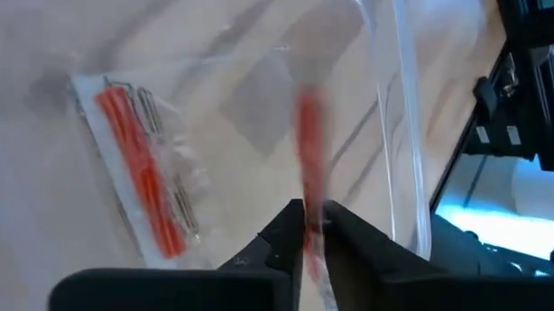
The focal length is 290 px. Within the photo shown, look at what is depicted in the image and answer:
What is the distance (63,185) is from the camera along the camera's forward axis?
0.14m

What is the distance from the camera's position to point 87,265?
15.1cm

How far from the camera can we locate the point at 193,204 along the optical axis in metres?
0.18

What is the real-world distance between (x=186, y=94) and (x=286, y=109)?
78 mm

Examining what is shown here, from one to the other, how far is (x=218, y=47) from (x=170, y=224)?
4.52 inches

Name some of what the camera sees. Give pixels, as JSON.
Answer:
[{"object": "red packet", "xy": [308, 142]}]

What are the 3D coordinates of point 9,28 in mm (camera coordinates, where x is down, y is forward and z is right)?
(-56, 127, -117)

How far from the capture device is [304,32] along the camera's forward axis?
23.0 cm

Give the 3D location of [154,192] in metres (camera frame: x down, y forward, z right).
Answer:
(0.022, 0.169, -0.071)

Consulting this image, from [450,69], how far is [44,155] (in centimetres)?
36.0

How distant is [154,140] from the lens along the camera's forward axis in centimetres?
16.7

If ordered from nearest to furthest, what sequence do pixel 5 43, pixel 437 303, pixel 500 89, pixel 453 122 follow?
pixel 437 303 < pixel 5 43 < pixel 453 122 < pixel 500 89

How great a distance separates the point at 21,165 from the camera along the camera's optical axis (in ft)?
0.43

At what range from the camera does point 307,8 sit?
0.757 feet

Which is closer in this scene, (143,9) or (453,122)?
(143,9)

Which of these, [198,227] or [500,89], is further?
[500,89]

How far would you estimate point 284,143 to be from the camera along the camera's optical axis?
0.741ft

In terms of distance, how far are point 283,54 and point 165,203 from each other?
0.13 metres
